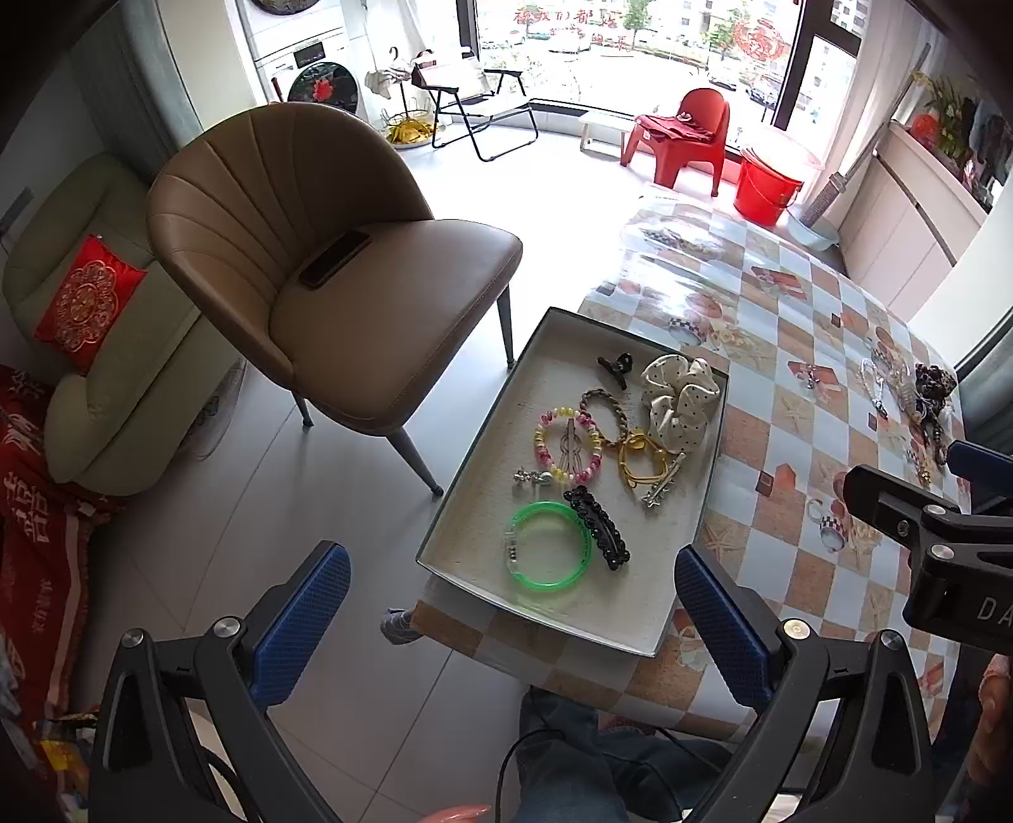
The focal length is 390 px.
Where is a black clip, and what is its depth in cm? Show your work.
Location: (597, 527)
Endpoints: (573, 487), (623, 564)
Size in pixels = √((623 − 573)² + (564 − 487)²) = 92 px
True size ≈ 8.1 cm
Distance from the camera = focal length × true size / size in pixels = 390 × 8.1 / 92 = 34.3 cm
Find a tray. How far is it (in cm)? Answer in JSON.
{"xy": [472, 501], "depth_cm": 35.2}
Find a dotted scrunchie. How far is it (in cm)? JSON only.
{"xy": [679, 402], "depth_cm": 35.4}
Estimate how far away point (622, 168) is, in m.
1.597
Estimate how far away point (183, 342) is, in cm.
80.0
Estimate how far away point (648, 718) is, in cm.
26.6
